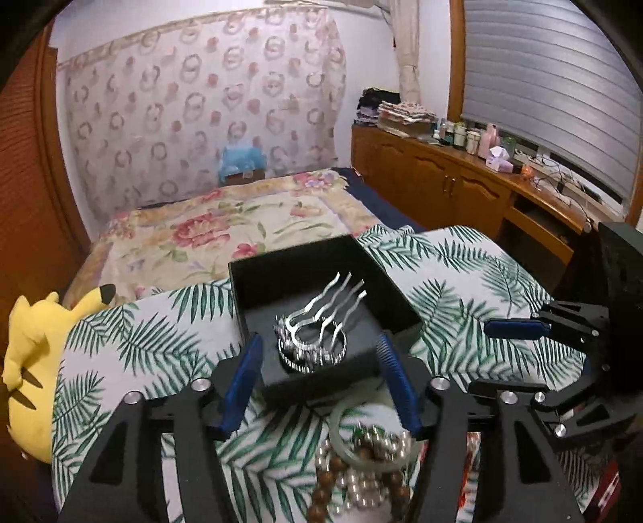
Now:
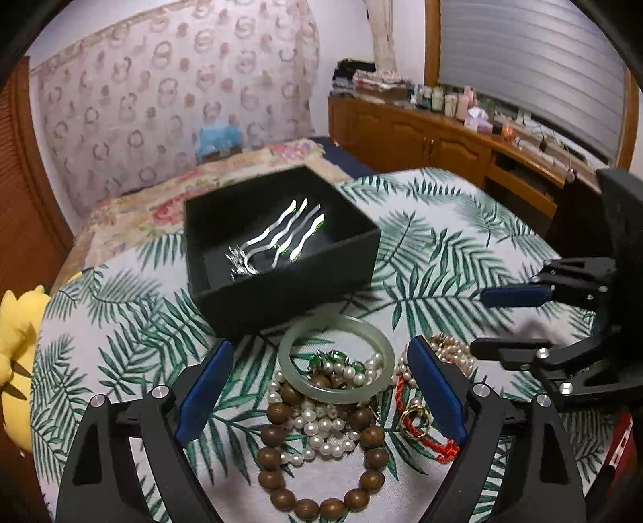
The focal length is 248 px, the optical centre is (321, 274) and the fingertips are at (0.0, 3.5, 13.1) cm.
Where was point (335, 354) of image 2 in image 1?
[375, 428]
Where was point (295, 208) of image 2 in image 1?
[339, 281]
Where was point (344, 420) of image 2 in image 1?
[379, 480]
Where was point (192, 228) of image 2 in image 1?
[236, 290]
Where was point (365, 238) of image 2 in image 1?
[412, 333]
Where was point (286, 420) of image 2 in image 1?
[333, 483]
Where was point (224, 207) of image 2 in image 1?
[267, 271]
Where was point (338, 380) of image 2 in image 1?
[377, 452]
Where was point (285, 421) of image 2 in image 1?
[332, 484]
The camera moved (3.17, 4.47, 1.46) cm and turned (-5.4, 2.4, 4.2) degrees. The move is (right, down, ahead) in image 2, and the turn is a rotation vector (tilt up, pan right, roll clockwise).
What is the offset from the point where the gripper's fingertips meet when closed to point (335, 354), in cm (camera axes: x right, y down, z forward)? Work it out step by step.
In image 1: (375, 428)
Lens distortion: too large to triangulate
Depth by eye ≈ 14.7 cm
Right of the camera ≈ 0.9 cm
Down from the camera ≈ 5.0 cm
Offset = (right, down, depth) − fingertips = (0.9, 5.0, 14.7) − (0.0, 3.5, 13.1) = (0.9, 1.5, 1.6) cm
Is that point where the fingertips would close? no
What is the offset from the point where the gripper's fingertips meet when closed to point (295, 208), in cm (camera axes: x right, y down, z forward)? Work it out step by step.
In image 1: (339, 281)
Lens distortion: small
Without the rotation = (339, 281) rotated by (5.4, -2.4, -4.2) degrees = (328, 257)
Disparity in y = 257 − 208 = 49 px
Pixels from centre = 257 − 274 = -17 px
Depth = (focal length × move down − pixels from centre × move ahead) ÷ disparity = (248 × 4.47 − (-17) × 1.46) ÷ 49 = (1108.56 − (-24.82)) ÷ 49 = 1133.38 ÷ 49 = 23.1 cm
Right of the camera = (x − centre x) × depth ÷ focal length = (295 − 321) × 23.1 ÷ 248 = -2.4 cm
Down from the camera = (y − centre y) × depth ÷ focal length = (208 − 274) × 23.1 ÷ 248 = -6.1 cm
Offset = (right, down, depth) − fingertips = (-2.4, -6.1, 23.1) − (0.0, 3.5, 13.1) = (-2.4, -9.6, 10.0) cm
Is that point where the fingertips would close? no
